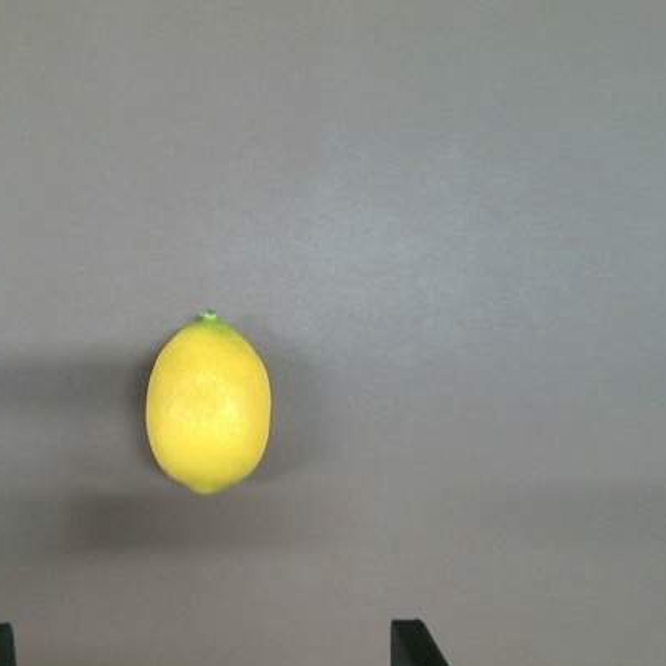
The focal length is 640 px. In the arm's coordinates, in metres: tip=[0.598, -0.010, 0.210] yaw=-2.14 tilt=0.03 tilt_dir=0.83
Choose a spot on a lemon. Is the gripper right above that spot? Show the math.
Lemon: pixel (206, 388)
Where the gripper would land: (231, 483)
Gap right in the picture ≈ -0.011 m
Gap up in the picture ≈ 0.049 m
Picture right, in the arm's axes = (cos(yaw), sin(yaw)) = (cos(-2.14), sin(-2.14)) = (-0.539, -0.842)
Picture up, in the arm's axes = (-sin(yaw), cos(yaw)) = (0.842, -0.539)
Move = gap right * picture right + gap up * picture up = -0.011 * (-0.539, -0.842) + 0.049 * (0.842, -0.539) = (0.047, -0.017) m
New position = tip + move = (0.598, -0.010) + (0.047, -0.017) = (0.645, -0.027) m
Length of the move = sqrt(0.047^2 + (-0.017)^2) = 0.050 m
Lined up (within 0.02 m)? 0.050 >= 0.02, so no
